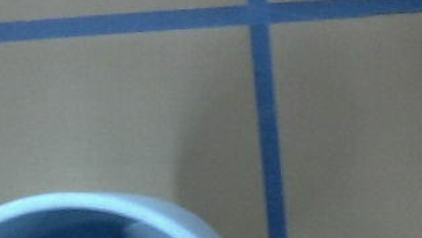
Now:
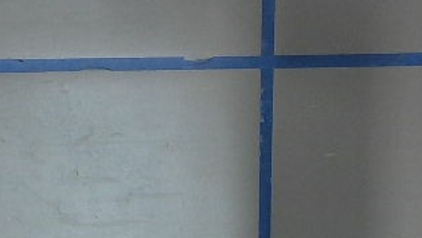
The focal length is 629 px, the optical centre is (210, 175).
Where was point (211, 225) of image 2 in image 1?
out of view
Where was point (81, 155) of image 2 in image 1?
out of view
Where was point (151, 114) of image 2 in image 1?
out of view
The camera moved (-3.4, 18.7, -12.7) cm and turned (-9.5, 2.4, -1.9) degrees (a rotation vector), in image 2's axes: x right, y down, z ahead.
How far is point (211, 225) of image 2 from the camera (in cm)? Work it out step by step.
In image 1: out of view, so can't triangulate
Estimated depth ≈ 51.1 cm
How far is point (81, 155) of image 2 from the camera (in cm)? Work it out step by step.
In image 1: out of view, so can't triangulate
Estimated depth ≈ 49.7 cm
